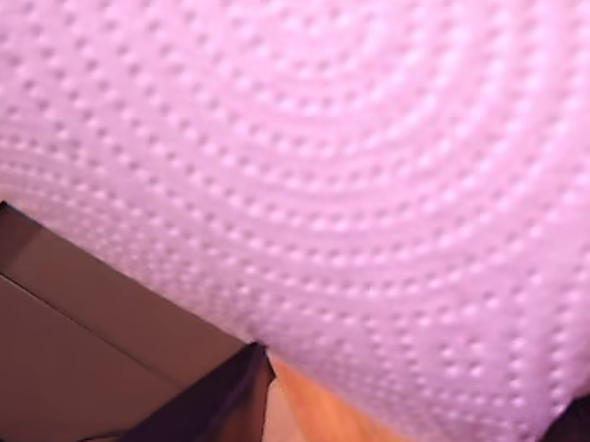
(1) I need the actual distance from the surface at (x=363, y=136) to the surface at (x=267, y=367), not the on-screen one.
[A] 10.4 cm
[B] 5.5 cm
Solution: B
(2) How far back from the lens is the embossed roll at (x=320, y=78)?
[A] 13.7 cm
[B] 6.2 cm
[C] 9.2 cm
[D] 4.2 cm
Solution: C
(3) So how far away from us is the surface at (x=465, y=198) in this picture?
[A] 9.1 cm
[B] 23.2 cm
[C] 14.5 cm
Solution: A
